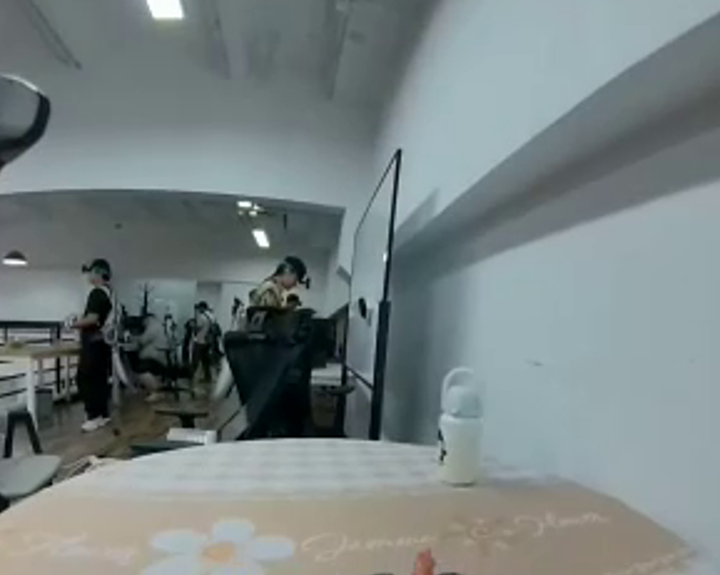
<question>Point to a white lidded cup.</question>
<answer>(x=462, y=439)</answer>
